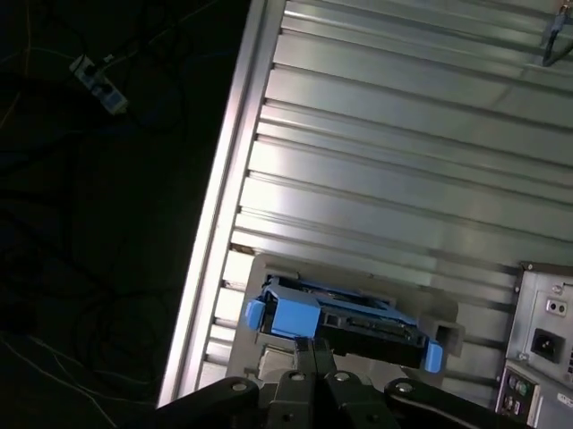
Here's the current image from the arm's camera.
Question: Would you say the spot at 126,193 is behind the disk near 359,315, depth-wise, from the camera's view?
Answer: Yes

Question: Would you say the spot at 20,388 is behind the spot at 497,94, depth-wise, from the camera's view?
Answer: Yes

Question: Say the depth of the spot at 100,178. In cm, please.
Answer: About 120.3 centimetres

